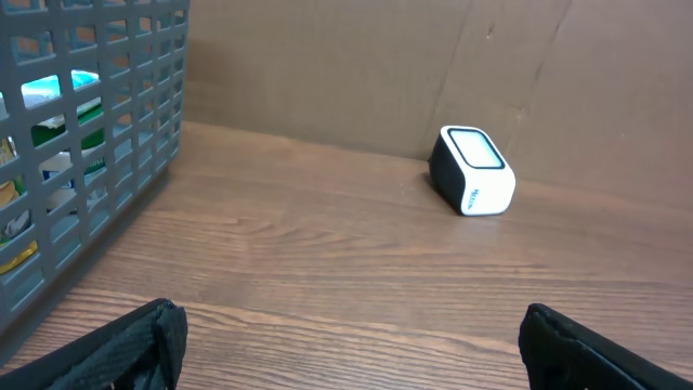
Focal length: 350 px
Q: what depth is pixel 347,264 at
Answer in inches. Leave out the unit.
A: 14.4
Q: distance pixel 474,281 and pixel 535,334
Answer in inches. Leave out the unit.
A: 12.2
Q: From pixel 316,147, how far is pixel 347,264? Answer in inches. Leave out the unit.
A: 11.3
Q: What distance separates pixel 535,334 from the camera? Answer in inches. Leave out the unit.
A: 3.5
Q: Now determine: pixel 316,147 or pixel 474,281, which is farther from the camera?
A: pixel 316,147
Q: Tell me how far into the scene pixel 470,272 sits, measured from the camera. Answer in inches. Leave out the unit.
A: 15.4
